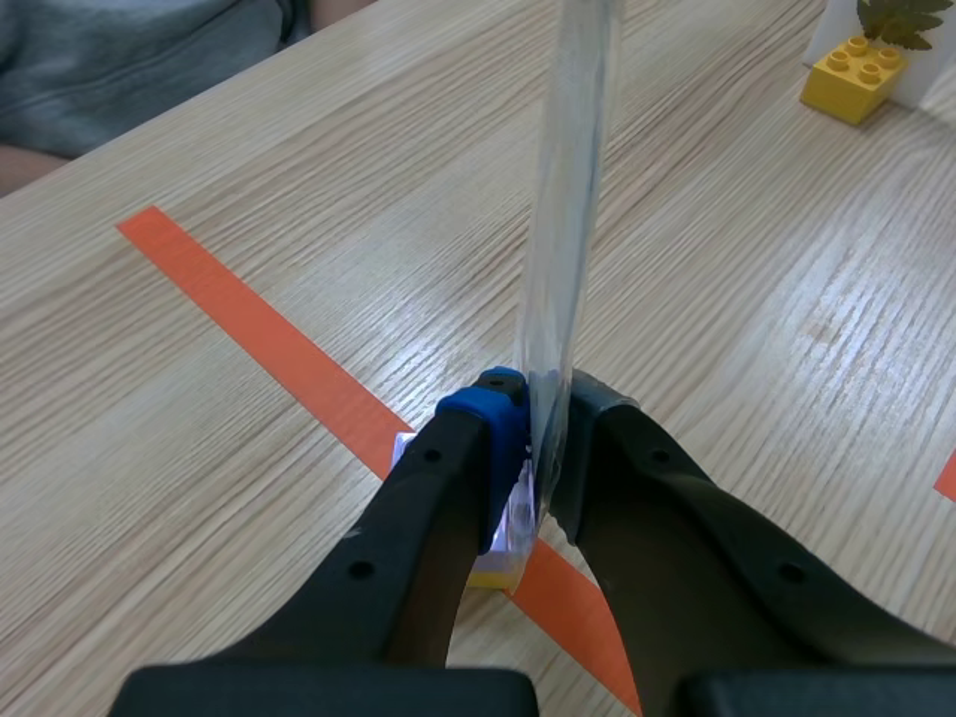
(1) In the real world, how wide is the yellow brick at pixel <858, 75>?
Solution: approximately 36 mm
